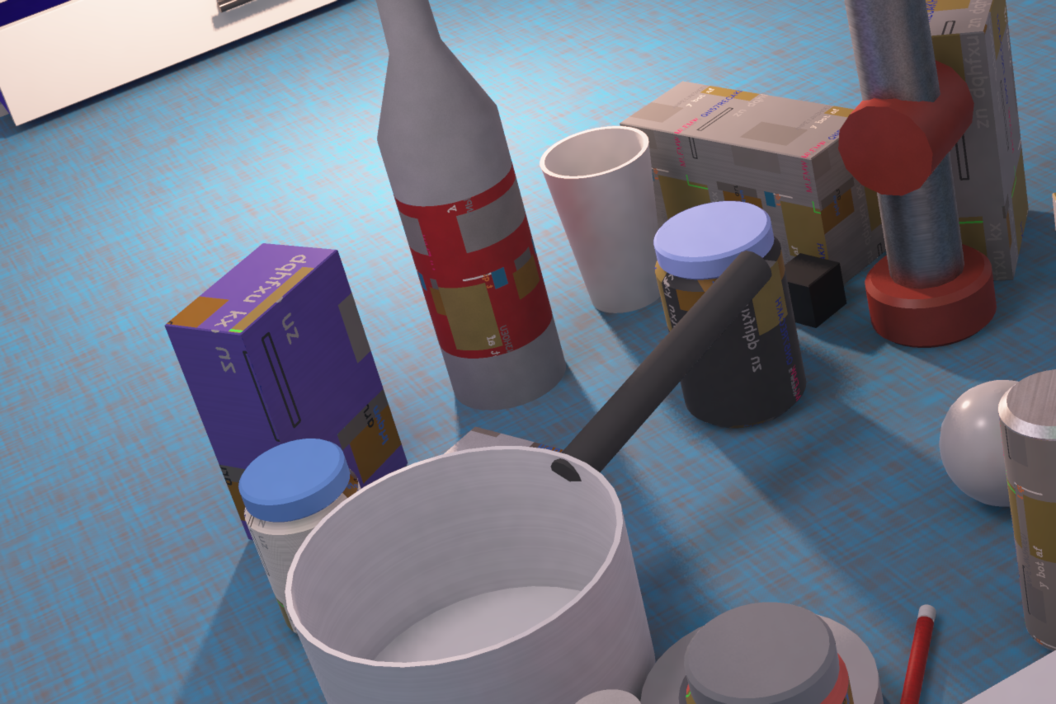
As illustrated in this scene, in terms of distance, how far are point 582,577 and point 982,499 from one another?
0.214 metres

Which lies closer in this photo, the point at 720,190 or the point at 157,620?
the point at 157,620

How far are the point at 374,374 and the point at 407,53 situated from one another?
193 mm

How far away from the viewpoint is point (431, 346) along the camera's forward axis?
1.271 metres

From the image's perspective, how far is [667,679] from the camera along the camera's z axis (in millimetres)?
890

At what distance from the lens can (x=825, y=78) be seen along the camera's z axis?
1492 millimetres

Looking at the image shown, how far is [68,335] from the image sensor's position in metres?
1.418

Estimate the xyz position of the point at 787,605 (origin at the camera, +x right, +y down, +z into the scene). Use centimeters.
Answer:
(10.5, 10.3, 74.7)

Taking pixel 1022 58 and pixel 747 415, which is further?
pixel 1022 58

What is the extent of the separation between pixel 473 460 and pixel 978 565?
0.266m

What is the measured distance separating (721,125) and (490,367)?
0.230 meters

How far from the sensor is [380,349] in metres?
1.285

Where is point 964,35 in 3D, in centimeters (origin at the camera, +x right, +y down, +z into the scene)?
(25.7, -18.7, 108.6)

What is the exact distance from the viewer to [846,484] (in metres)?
1.028

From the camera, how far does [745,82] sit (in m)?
1.523

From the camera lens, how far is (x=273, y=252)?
108.9 cm

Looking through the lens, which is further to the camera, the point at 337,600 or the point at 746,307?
the point at 746,307
